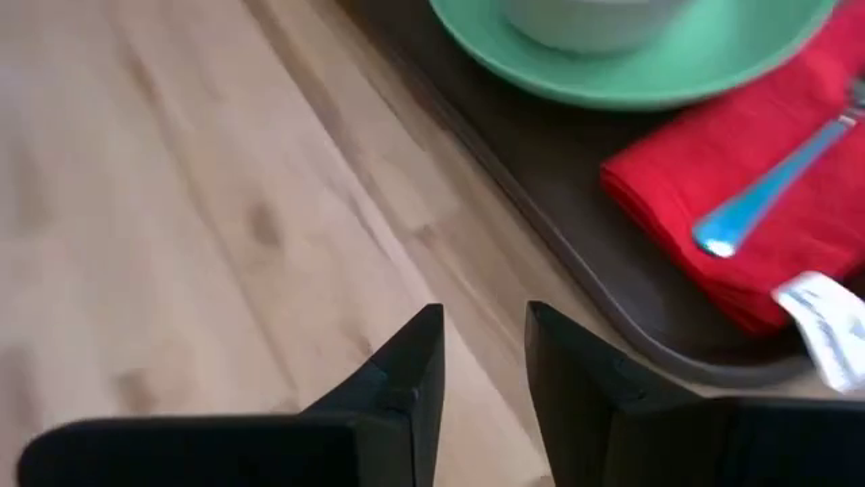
Q1. Shift needed to aim at the red napkin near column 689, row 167, excluding any forward motion? Write numbers in words.
A1. Right thirteen centimetres, then up one centimetre.

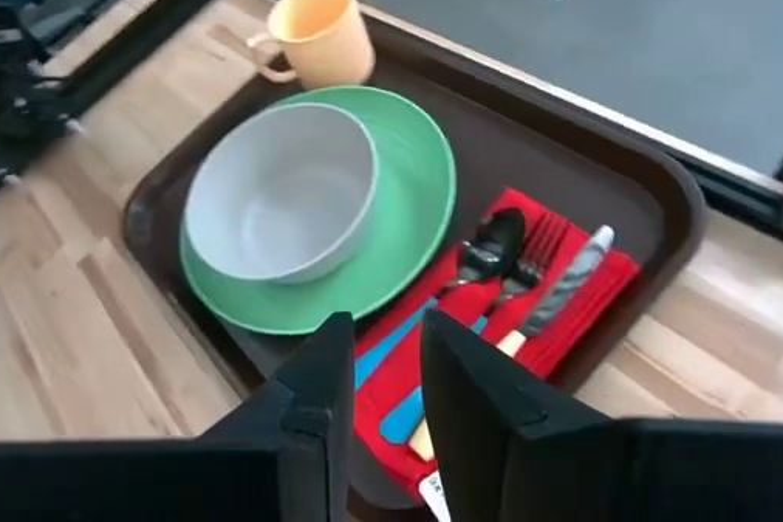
Q2. Shift needed to aim at the red napkin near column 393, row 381, excluding any forward motion? Write numbers in words.
A2. Right three centimetres, then down seventeen centimetres.

